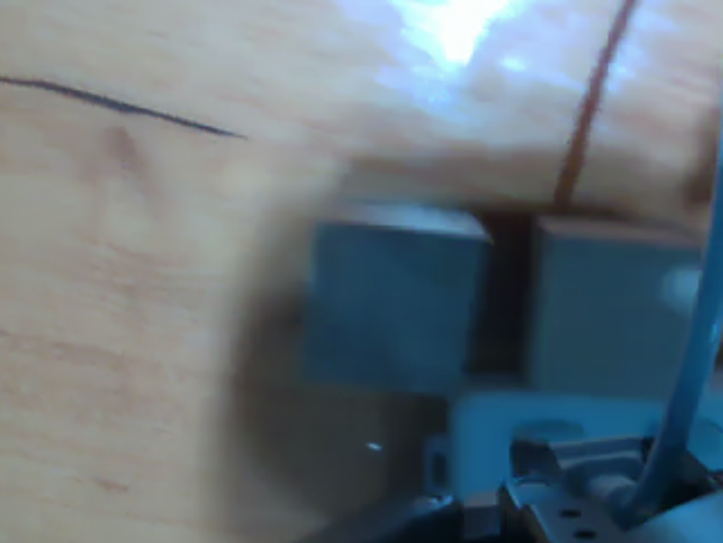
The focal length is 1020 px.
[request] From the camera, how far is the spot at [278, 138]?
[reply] It's about 13.0in away.
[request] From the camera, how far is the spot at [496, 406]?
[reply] It's about 12.2in away.
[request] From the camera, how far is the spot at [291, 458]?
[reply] It's about 13.9in away.
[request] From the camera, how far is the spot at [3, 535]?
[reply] It's about 14.4in away.
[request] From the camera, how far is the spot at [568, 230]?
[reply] It's about 11.5in away.
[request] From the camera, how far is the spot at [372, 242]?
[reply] It's about 11.1in away.
